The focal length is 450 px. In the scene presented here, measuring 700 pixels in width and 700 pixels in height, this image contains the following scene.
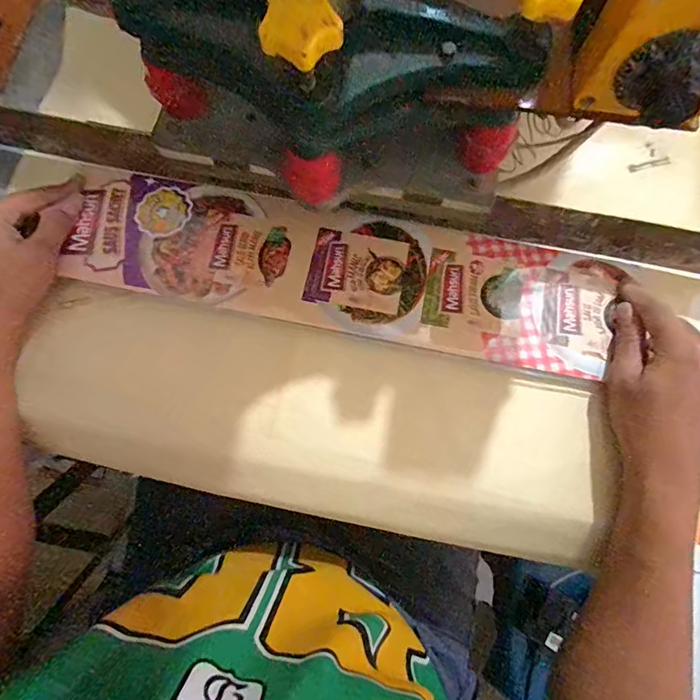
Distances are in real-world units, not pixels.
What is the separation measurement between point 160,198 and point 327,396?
258mm

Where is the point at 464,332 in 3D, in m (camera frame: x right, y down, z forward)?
(0.103, -0.015, 0.400)

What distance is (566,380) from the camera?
391 millimetres

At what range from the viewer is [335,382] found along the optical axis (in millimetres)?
400

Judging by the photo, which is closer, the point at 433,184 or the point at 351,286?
the point at 433,184

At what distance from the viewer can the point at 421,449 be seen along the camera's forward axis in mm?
393

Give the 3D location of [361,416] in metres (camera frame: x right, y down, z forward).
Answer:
(0.010, 0.060, 0.397)

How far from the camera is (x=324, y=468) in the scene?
39.2 cm

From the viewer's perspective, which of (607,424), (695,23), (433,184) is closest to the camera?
(695,23)

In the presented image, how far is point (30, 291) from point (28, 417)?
0.379ft

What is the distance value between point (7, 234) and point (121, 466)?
224mm

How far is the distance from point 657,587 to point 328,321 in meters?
0.357

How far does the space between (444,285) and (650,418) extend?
19.6 cm

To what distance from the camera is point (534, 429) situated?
0.391 metres

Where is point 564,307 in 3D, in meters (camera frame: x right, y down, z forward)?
(0.195, -0.039, 0.406)

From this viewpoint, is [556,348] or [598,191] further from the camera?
[598,191]

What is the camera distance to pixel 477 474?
38.7 cm

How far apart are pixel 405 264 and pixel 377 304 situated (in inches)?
1.89

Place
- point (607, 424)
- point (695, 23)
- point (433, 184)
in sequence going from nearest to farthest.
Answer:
point (695, 23), point (433, 184), point (607, 424)

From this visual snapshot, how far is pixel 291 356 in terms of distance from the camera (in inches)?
15.87

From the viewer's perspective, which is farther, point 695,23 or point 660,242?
point 660,242

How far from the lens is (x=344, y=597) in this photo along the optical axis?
1.345 feet

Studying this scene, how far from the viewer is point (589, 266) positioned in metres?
0.418
